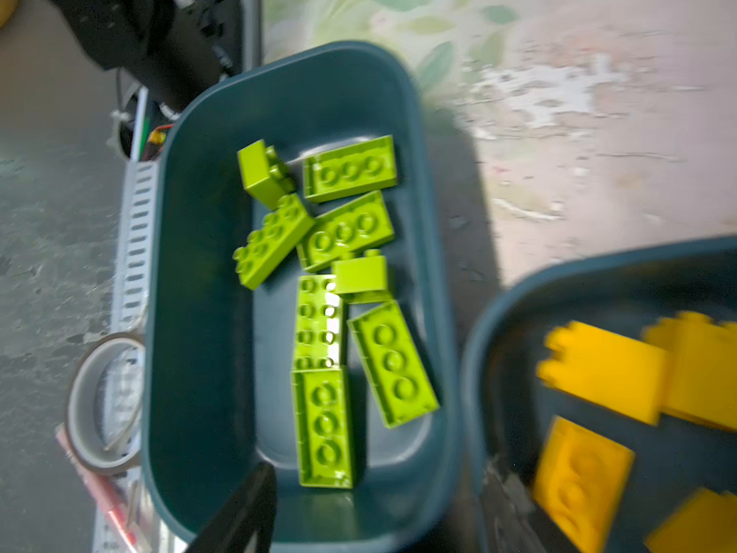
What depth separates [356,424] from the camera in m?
0.20

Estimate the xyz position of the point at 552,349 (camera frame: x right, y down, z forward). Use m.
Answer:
(0.096, 0.036, 0.168)

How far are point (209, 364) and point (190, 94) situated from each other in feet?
0.64

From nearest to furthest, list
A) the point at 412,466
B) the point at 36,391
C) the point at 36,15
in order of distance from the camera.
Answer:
the point at 412,466 < the point at 36,391 < the point at 36,15

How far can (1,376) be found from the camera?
0.29 metres

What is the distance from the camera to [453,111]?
23.9 cm

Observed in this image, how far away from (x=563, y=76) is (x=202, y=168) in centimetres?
25.3

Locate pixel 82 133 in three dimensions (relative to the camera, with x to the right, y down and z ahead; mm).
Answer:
(-292, -136, 342)

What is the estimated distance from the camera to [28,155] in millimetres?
358

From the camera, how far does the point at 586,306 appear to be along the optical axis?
0.18 meters

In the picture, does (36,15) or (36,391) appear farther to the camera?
(36,15)

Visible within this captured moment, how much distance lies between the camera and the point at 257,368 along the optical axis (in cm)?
23.0

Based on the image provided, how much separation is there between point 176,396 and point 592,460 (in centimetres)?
22.4

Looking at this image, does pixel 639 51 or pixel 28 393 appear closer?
pixel 639 51

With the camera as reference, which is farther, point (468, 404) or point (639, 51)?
point (639, 51)

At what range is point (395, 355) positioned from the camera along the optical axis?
0.20 meters

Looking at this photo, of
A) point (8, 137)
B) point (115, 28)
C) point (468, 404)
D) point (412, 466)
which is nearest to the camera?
point (468, 404)

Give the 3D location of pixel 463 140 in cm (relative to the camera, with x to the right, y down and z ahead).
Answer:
(6.7, -8.9, 23.2)

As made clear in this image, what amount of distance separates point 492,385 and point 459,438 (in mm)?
63

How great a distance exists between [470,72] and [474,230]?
0.12 m

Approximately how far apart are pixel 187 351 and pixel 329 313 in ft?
0.29

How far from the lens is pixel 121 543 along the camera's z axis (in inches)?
8.69

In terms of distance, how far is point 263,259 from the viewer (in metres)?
0.22
